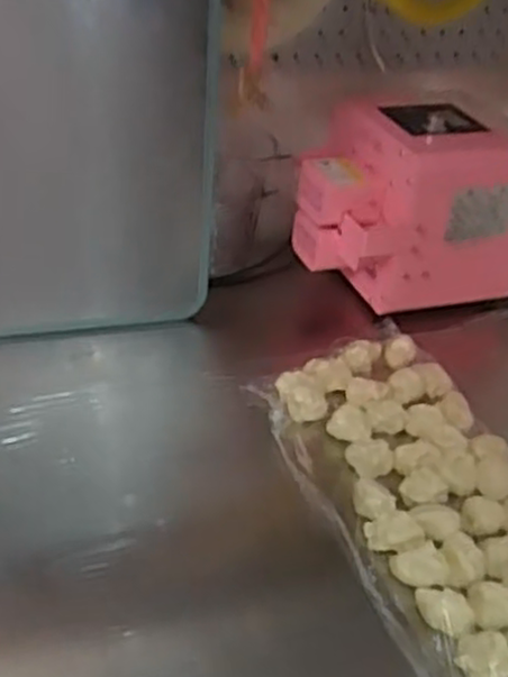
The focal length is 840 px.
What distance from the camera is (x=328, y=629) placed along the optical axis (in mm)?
1063

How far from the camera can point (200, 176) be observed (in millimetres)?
804

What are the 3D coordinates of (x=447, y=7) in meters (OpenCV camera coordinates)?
(0.176, -0.302, 0.787)

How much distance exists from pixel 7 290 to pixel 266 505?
43.4 centimetres

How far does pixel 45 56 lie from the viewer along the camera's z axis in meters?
0.716

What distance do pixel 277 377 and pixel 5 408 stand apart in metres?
0.252

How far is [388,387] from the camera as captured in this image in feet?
2.589

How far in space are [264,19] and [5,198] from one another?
0.290 m

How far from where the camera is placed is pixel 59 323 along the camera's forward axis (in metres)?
0.839

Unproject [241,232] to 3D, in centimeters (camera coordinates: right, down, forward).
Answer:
(-1.6, -12.5, 100.2)

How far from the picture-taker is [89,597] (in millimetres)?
1107

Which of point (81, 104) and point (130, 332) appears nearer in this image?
point (81, 104)

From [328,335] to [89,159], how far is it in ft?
1.049

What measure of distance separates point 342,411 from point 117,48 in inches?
14.50

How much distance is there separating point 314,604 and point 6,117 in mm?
696

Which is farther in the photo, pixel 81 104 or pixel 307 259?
pixel 307 259

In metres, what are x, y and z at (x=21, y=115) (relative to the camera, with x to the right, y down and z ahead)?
(-0.207, -0.198, 0.750)

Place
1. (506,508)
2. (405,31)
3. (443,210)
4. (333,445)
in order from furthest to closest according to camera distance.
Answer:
(405,31), (443,210), (333,445), (506,508)

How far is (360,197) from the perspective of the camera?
2.768ft

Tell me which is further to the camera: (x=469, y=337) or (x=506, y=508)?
(x=469, y=337)

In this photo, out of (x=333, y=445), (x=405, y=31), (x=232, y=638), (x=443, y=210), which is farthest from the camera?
(x=232, y=638)

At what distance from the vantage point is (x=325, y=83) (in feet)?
3.175

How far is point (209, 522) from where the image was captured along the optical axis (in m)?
1.073
